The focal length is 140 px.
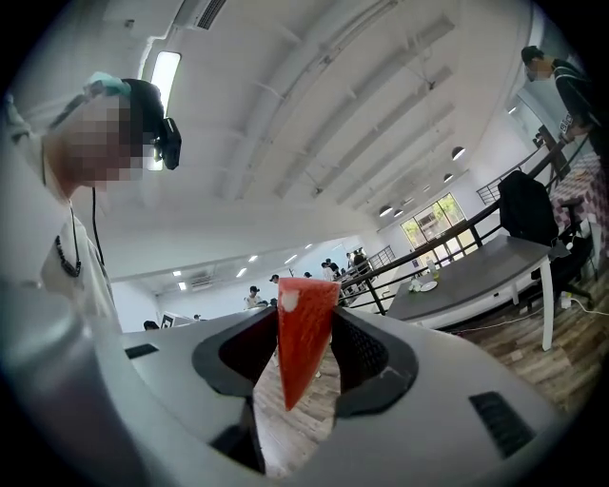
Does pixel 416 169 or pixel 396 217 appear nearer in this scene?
pixel 416 169

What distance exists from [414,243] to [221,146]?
28.127ft

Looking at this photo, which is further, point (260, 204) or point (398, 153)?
point (398, 153)

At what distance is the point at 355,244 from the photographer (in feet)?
20.680

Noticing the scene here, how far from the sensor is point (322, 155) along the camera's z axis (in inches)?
126.44

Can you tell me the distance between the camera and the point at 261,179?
116.19 inches

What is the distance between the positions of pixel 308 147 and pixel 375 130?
1.926 metres

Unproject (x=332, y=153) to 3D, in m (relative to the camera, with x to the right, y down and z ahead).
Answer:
(0.690, -2.177, 3.299)

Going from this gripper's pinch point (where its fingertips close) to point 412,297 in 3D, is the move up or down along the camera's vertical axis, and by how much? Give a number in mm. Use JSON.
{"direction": "down", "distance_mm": 423}

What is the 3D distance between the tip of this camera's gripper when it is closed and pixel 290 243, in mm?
3291

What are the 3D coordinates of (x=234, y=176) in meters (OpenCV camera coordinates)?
(-1.278, -1.144, 2.336)

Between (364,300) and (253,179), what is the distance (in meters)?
4.474

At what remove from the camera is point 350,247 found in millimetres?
6353

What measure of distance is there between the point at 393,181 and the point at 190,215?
269.09 inches

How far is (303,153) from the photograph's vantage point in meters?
2.789

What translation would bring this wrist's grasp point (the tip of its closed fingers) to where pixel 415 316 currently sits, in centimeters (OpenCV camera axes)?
(69.0, 42.4, 59.8)

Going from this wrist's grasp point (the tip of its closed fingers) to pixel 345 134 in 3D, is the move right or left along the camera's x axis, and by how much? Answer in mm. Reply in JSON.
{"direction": "right", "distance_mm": 945}

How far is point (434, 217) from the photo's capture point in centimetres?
581.3

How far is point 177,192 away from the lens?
81.38 inches

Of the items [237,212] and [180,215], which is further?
[237,212]

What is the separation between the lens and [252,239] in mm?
2763

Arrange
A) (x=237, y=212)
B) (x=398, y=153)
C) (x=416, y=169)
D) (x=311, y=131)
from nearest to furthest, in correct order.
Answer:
(x=311, y=131) → (x=237, y=212) → (x=398, y=153) → (x=416, y=169)

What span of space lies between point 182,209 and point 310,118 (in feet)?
9.213

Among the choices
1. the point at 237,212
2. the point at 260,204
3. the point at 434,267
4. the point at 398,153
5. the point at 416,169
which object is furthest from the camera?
the point at 416,169

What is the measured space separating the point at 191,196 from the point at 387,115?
4779mm

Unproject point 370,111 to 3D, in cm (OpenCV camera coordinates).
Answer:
(142.7, -279.6, 236.9)

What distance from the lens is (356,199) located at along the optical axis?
5845mm
